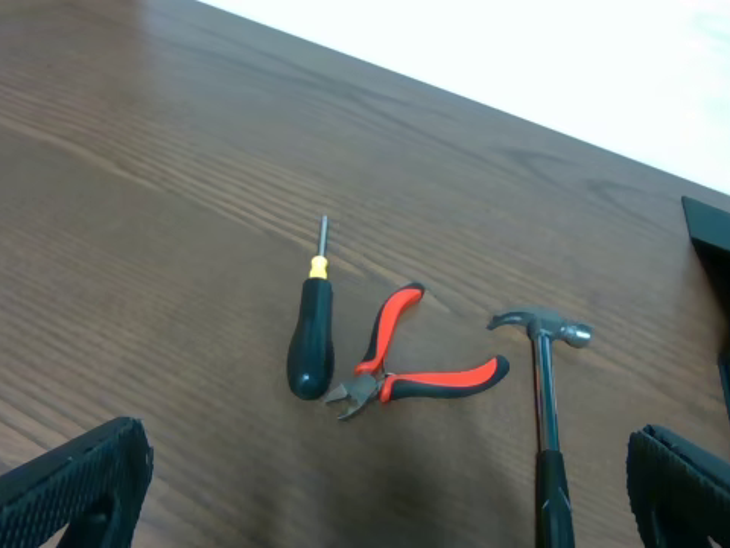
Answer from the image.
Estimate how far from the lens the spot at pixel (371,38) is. Somewhere near 586 millimeters.
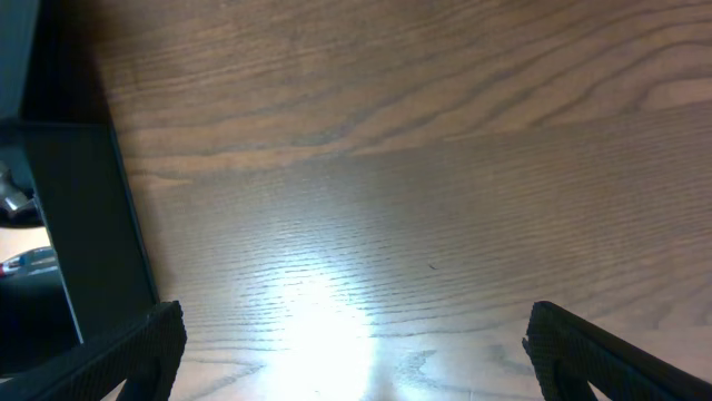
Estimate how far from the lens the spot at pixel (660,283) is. Somewhere near 288 millimeters.
